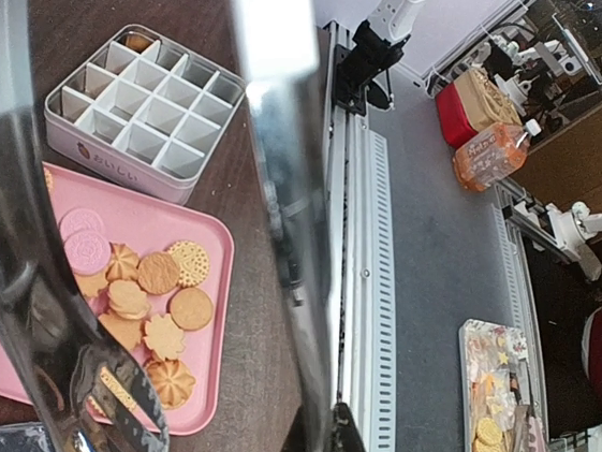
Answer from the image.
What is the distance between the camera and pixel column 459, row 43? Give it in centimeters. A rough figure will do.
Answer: 75
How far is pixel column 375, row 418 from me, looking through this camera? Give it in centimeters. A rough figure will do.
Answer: 38
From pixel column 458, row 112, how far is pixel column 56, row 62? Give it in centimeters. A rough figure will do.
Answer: 77
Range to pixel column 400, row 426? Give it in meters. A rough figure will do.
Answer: 0.39
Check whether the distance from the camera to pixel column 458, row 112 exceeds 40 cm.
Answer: Yes
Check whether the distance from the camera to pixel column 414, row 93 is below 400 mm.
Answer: No
